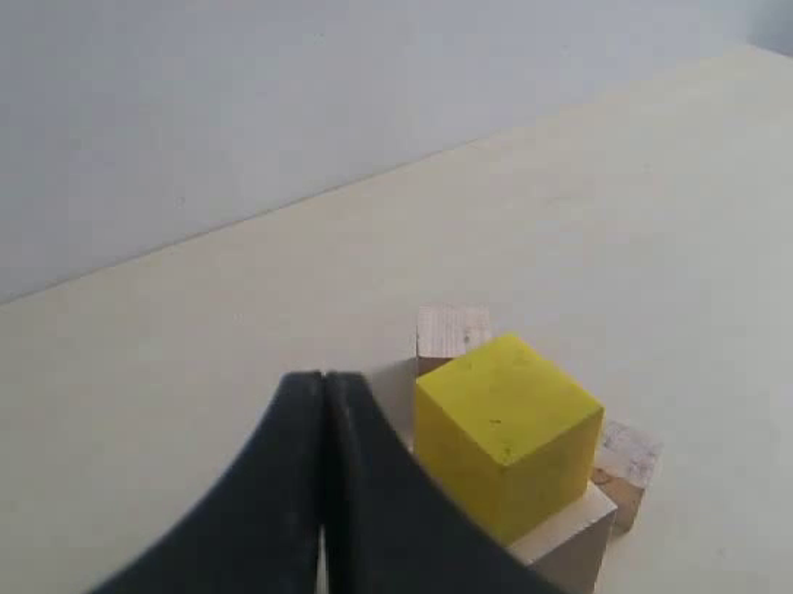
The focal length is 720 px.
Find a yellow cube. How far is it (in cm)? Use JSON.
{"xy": [506, 426], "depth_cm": 31.0}
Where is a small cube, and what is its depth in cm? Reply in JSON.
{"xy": [628, 453], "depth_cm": 41.4}
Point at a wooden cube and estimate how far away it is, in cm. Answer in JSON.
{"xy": [564, 548], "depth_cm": 33.5}
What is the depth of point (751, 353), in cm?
52.2
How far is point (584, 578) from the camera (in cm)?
36.8
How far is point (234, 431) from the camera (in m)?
0.495
